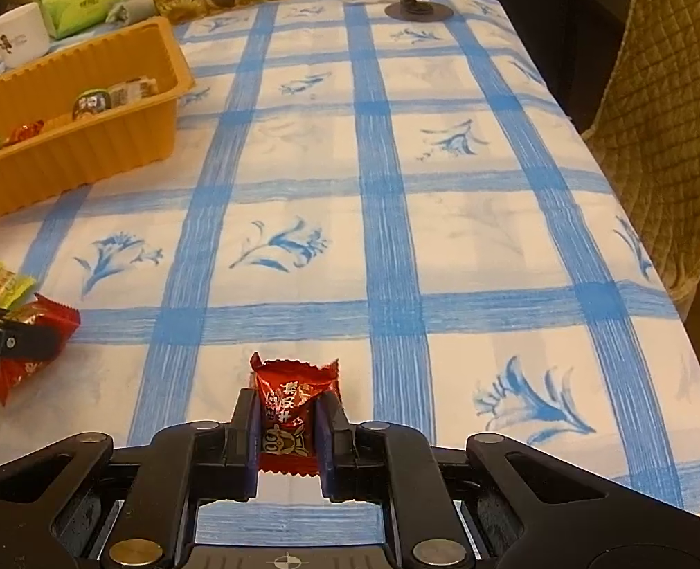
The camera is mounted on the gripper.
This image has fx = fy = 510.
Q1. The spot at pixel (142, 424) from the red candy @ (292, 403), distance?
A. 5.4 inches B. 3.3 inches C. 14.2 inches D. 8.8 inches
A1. A. 5.4 inches

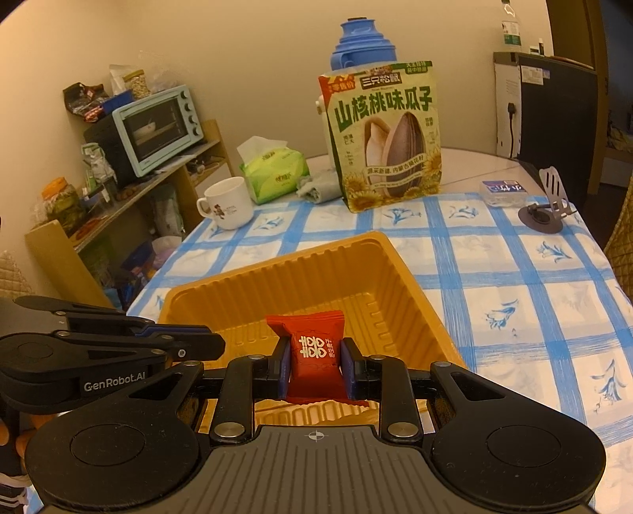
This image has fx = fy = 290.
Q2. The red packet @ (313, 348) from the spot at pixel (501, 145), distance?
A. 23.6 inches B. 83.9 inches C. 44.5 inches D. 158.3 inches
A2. C. 44.5 inches

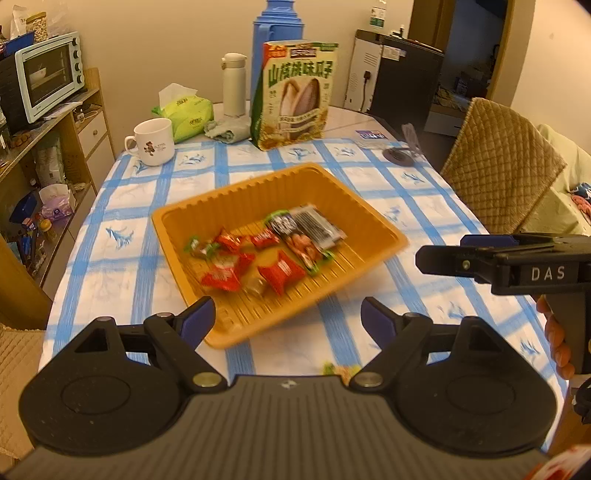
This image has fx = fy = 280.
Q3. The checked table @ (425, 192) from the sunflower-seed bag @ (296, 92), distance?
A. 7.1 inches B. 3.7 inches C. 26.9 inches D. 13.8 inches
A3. D. 13.8 inches

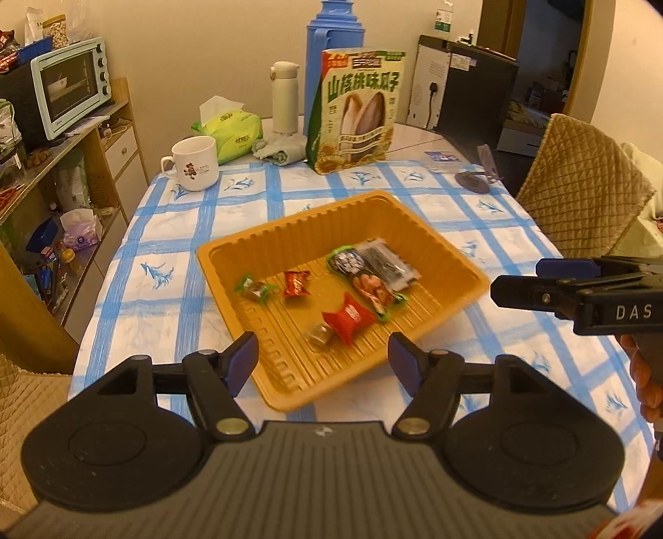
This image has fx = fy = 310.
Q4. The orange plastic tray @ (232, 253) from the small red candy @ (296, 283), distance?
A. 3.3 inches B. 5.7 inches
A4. A. 3.3 inches

